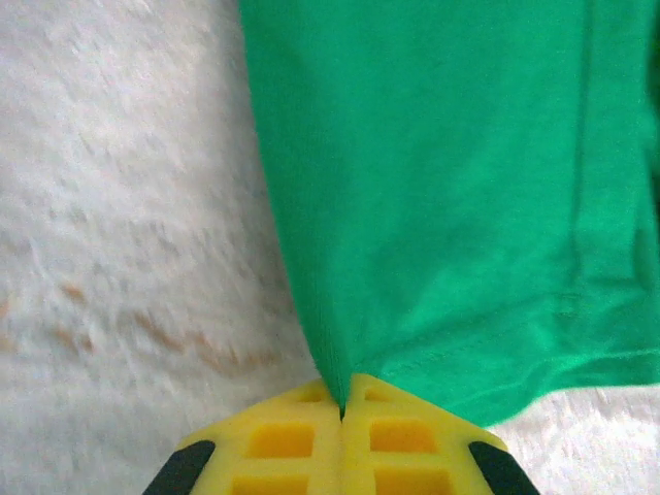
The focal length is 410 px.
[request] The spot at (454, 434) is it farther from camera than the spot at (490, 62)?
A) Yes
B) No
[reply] B)
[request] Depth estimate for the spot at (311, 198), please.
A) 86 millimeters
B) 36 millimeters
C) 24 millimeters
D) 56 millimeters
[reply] A)
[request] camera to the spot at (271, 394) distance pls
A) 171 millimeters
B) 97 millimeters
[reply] B)
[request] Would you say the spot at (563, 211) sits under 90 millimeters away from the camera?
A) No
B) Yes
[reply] A)
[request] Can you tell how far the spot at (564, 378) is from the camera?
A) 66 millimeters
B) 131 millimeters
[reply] B)
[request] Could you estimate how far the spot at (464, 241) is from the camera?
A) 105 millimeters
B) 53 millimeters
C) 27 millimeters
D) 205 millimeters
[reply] A)
